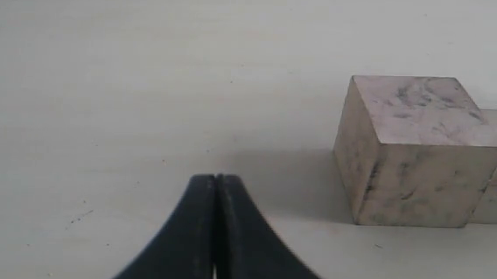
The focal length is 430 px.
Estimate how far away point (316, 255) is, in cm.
28.8
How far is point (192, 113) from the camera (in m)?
0.420
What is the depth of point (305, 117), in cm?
40.7
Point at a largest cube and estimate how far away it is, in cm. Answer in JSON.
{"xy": [414, 150], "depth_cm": 26.3}
